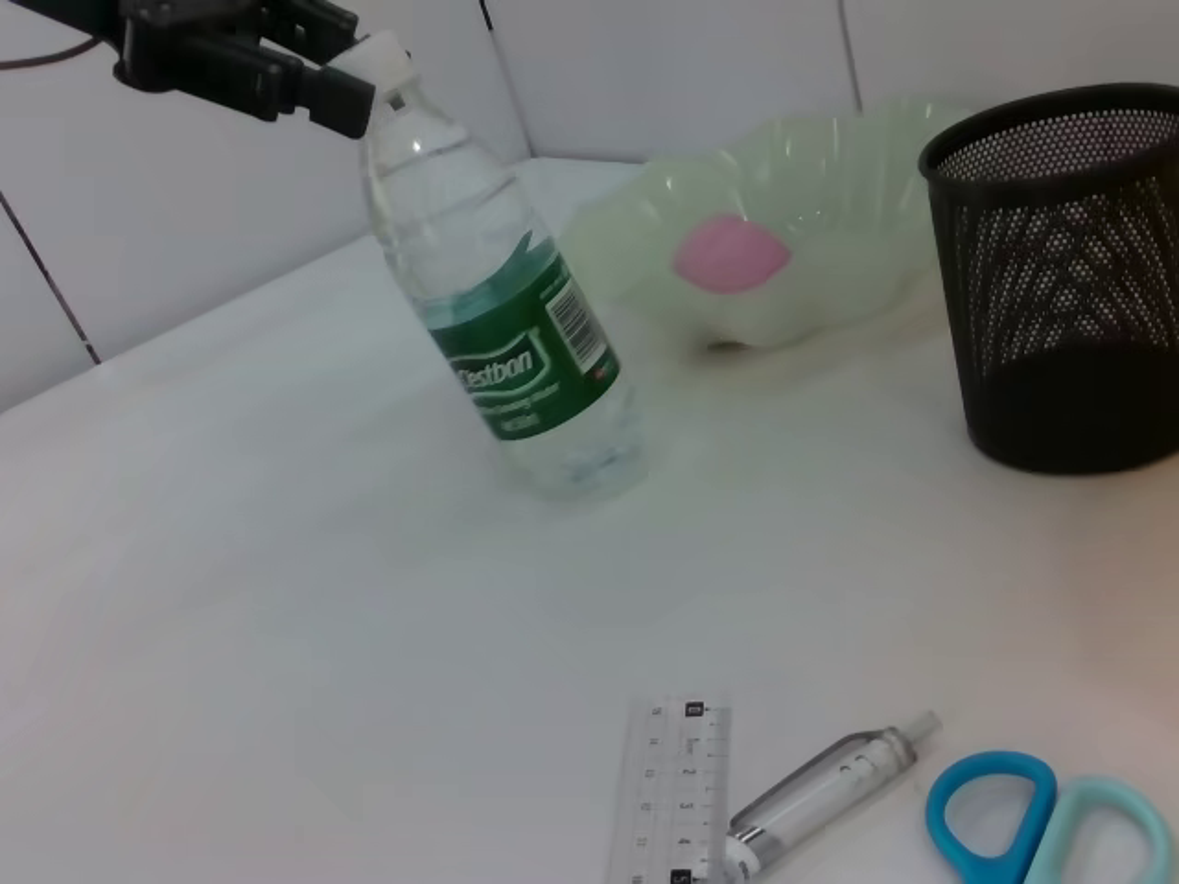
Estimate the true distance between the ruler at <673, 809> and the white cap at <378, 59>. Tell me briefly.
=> I'd say 260 millimetres.
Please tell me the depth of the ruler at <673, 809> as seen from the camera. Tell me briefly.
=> Approximately 283 millimetres.
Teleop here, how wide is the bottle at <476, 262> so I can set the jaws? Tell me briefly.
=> I'd put it at 57 millimetres.
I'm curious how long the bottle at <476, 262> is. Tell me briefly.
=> About 193 millimetres, I think.
